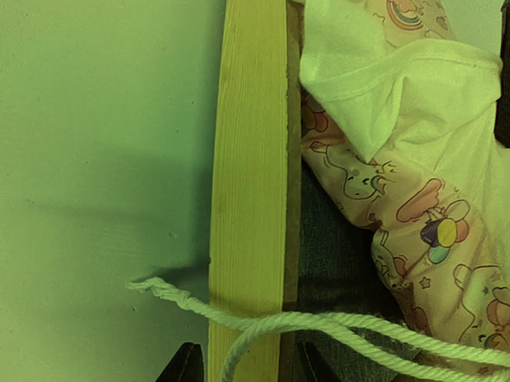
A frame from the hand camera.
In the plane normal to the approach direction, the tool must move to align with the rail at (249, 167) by 0.00 m to the right and 0.04 m up.
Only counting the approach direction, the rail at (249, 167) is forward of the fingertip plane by 0.07 m.
